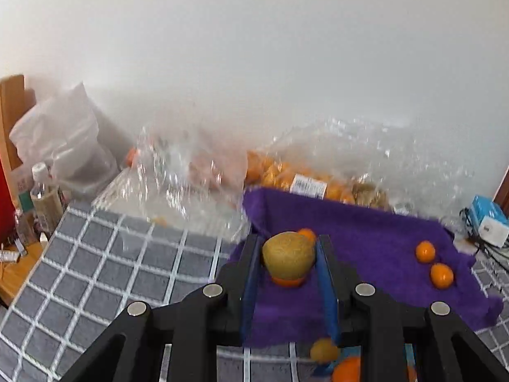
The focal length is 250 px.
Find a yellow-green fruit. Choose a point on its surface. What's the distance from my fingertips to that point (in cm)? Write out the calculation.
Where the fingertips would meet: pixel (287, 243), depth ≈ 13.1 cm
Yellow-green fruit: pixel (287, 253), depth ≈ 10.8 cm
Forward = object depth - fingertip depth = 10.8 - 13.1 = -2.3 cm
Right of the fingertips ≈ 0.0 cm
Down from the fingertips ≈ -0.2 cm
Distance = √(forward² + right² + down²) = √((-2.3)² + 0.0² + (-0.2)²) = 2.3 cm
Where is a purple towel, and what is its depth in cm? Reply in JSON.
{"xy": [377, 242], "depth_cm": 36.6}
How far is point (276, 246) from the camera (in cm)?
11.0
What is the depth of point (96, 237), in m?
0.227
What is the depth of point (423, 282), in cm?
29.8
